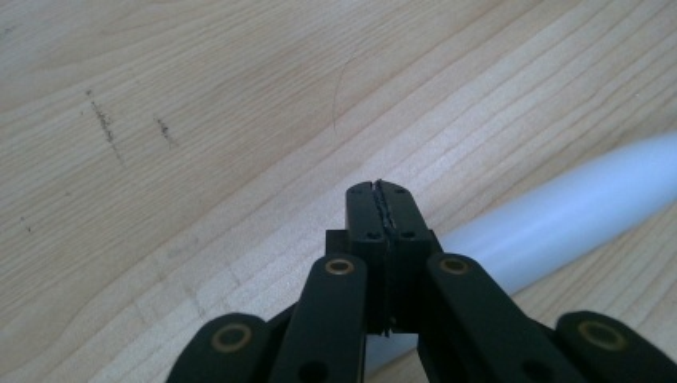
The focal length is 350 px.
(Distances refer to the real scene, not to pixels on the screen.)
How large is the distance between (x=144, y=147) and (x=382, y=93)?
3.91 inches

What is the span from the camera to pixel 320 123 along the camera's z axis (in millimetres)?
139

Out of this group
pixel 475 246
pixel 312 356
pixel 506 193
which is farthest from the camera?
pixel 506 193

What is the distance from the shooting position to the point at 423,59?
0.145 metres

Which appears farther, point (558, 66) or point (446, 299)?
point (558, 66)

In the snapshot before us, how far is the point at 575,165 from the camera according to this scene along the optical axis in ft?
0.423

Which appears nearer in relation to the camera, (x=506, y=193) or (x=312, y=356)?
(x=312, y=356)

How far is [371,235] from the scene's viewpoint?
8.0 cm

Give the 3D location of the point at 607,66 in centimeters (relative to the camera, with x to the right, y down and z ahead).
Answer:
(10.9, -5.1, 14.0)

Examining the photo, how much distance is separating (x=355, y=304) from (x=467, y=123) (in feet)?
0.328

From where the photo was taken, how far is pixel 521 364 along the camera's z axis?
48mm

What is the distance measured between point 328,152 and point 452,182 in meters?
0.049

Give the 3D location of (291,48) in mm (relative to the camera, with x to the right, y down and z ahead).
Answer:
(-21, -62, 150)

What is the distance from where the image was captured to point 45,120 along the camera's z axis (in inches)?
5.77

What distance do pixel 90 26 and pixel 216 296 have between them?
0.140m

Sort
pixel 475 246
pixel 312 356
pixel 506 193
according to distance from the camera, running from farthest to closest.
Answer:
pixel 506 193 → pixel 475 246 → pixel 312 356

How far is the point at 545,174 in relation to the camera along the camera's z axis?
0.422 feet

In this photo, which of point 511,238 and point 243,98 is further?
point 243,98

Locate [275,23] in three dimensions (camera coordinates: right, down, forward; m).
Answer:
(-0.028, -0.076, 0.155)

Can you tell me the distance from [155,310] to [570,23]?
201mm

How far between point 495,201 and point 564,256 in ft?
0.091

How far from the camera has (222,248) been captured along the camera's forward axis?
0.127 m

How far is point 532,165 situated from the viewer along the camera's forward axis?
0.130 m
